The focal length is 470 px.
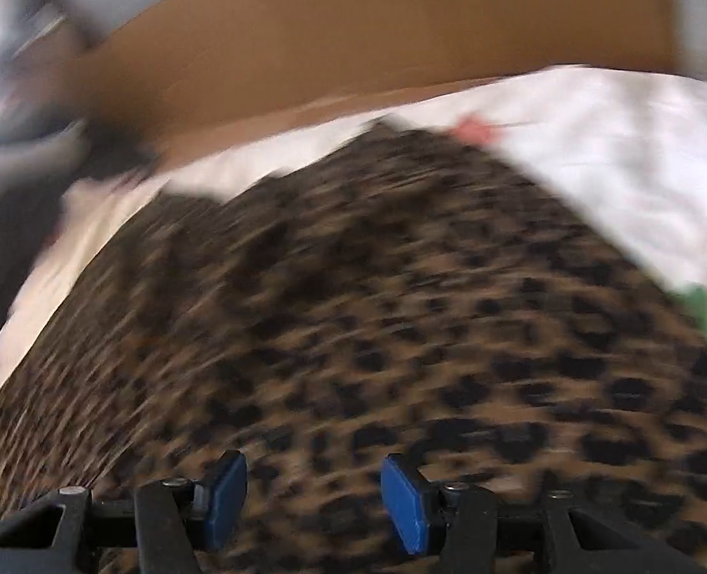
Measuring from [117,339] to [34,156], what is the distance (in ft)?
1.593

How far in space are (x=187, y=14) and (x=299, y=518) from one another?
24.77 inches

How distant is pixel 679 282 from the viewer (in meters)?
0.216

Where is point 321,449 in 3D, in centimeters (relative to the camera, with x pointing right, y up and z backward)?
(-1.5, -7.9, -22.1)

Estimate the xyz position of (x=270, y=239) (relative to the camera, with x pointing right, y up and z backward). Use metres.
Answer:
(-0.059, 0.035, -0.338)

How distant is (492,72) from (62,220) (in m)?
0.581

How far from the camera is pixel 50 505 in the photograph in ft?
0.228

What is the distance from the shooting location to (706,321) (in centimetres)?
19.7

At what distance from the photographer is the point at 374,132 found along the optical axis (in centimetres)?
38.9

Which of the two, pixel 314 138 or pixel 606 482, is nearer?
pixel 606 482

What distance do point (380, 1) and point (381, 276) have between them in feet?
1.129

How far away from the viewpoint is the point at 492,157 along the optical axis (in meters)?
0.299

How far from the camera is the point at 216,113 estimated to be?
2.235 feet

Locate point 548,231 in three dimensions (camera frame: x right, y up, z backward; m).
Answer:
(0.110, 0.034, -0.252)

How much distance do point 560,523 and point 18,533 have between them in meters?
0.099

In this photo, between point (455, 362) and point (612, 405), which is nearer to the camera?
point (612, 405)

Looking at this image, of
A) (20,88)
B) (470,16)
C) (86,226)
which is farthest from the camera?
(20,88)

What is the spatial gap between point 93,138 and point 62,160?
9.8 centimetres

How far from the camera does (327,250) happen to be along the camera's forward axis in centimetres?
29.0

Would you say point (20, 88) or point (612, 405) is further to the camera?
point (20, 88)

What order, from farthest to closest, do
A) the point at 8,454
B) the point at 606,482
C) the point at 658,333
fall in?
the point at 8,454 → the point at 658,333 → the point at 606,482

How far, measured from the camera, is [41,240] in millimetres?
554

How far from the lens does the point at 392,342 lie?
24.9cm
